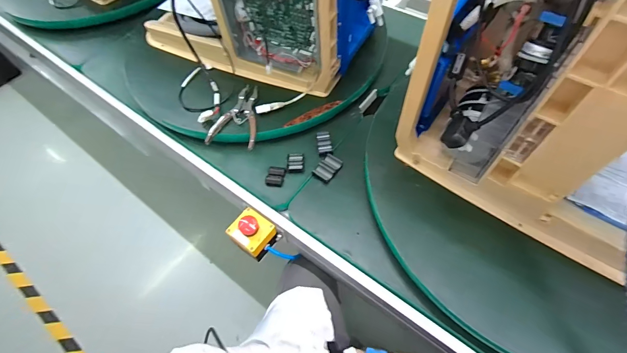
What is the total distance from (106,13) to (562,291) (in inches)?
53.13

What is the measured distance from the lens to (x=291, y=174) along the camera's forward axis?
0.69 metres

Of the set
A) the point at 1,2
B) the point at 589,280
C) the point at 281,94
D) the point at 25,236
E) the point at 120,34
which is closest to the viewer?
the point at 589,280

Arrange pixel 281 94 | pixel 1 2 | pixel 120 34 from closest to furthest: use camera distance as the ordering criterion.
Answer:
1. pixel 281 94
2. pixel 120 34
3. pixel 1 2

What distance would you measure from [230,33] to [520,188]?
65.9 cm

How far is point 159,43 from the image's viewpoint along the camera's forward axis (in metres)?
0.89

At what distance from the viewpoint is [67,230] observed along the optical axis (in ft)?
5.38

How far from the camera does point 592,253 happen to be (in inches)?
19.25

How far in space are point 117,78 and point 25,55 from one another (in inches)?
51.99

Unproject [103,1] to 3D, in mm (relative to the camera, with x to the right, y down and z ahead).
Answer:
(-668, -557, 1012)

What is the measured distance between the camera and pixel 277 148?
70.9 centimetres

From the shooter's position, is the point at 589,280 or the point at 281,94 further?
the point at 281,94

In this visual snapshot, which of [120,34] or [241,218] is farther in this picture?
[120,34]

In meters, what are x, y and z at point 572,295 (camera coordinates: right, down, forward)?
(0.412, 0.189, 0.506)

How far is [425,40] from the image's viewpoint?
0.43 meters

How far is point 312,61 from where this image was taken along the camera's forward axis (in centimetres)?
71.3

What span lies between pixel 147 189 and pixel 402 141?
1.91 meters

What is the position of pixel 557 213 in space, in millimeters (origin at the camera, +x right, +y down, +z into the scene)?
(391, 60, 509)

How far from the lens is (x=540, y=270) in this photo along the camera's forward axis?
53.3cm

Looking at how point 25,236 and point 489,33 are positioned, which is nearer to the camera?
point 489,33

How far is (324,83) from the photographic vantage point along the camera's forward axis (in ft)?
2.34

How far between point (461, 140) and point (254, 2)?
1.711 feet

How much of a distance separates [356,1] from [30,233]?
1.69 metres
